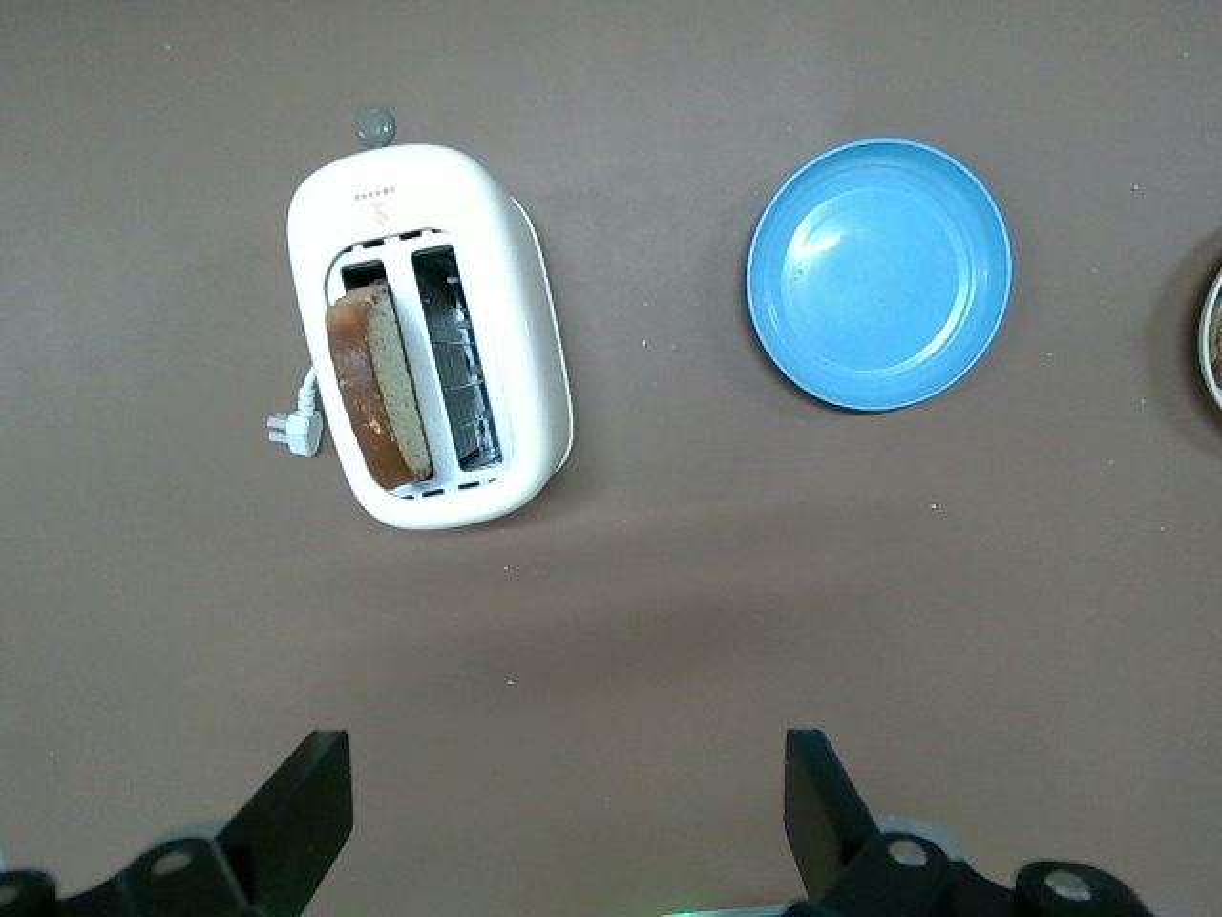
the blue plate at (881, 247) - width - 0.196 m
